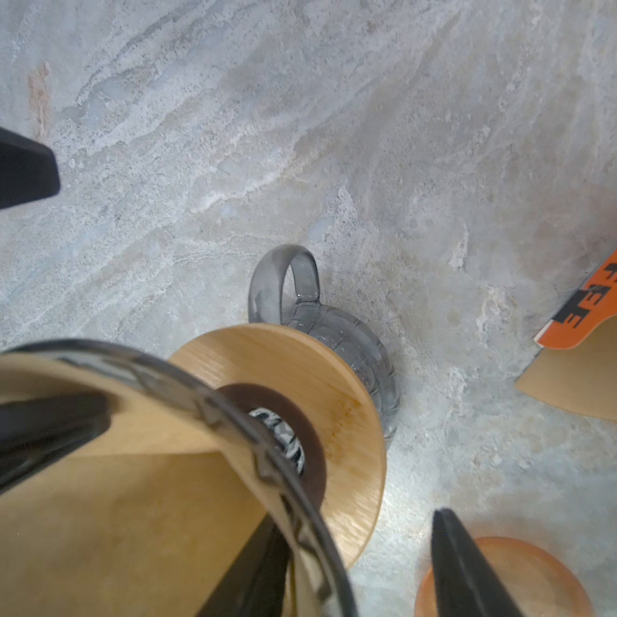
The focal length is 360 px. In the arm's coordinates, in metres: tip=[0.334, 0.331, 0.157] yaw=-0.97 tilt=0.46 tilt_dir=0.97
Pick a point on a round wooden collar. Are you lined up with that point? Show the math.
Round wooden collar: pixel (274, 357)
Where the gripper would land: (356, 529)
Gap right in the picture ~ -0.035 m
Gap up in the picture ~ 0.037 m
Picture right, in the arm's axes = (cos(yaw), sin(yaw)) = (cos(-0.97), sin(-0.97)) = (0.565, -0.825)
Picture up, in the arm's axes = (-sin(yaw), cos(yaw)) = (0.825, 0.565)
Move = gap right * picture right + gap up * picture up = -0.035 * (0.565, -0.825) + 0.037 * (0.825, 0.565) = (0.011, 0.050) m
Target = tip + move = (0.334, 0.331) + (0.011, 0.050) = (0.345, 0.381) m
Length of the move = sqrt(0.011**2 + 0.050**2) = 0.051 m
Lined up (within 0.02 m)? 0.051 >= 0.02, so no
